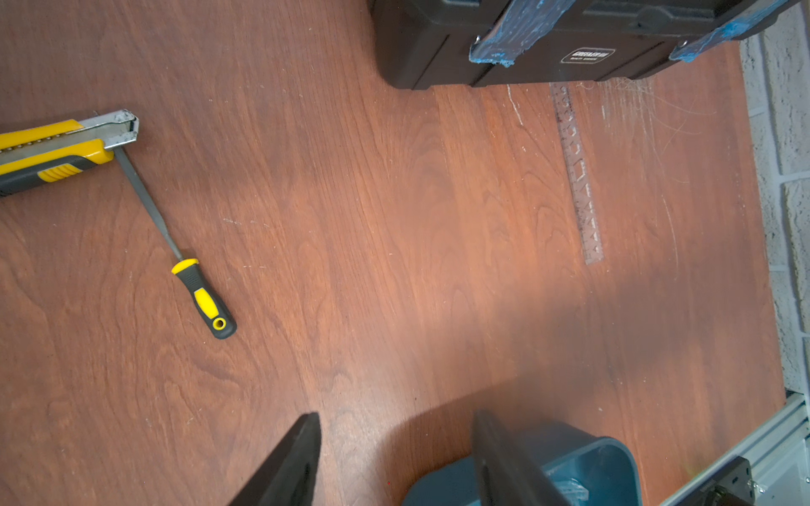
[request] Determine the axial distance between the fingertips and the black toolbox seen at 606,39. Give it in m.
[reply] 0.251 meters ahead.
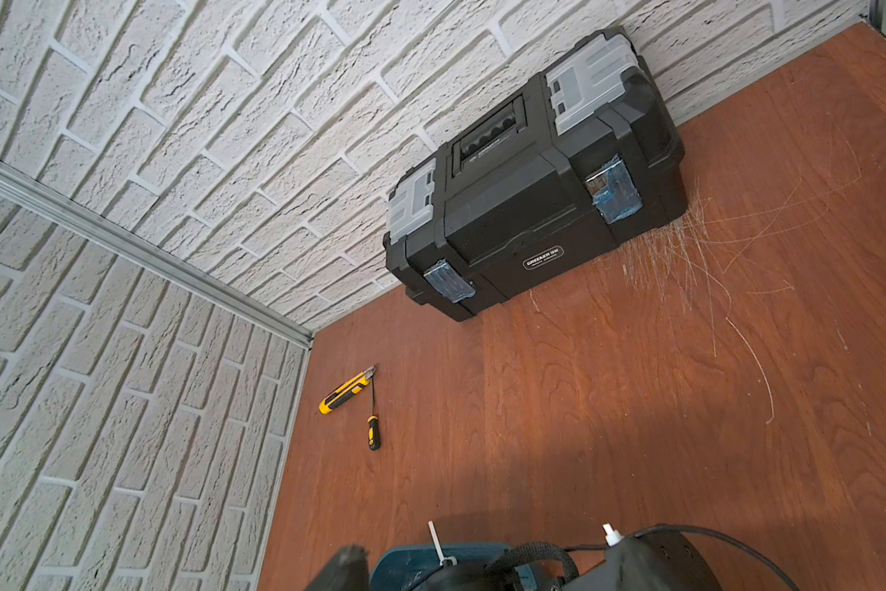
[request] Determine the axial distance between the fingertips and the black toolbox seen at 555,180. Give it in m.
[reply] 0.436 meters ahead.
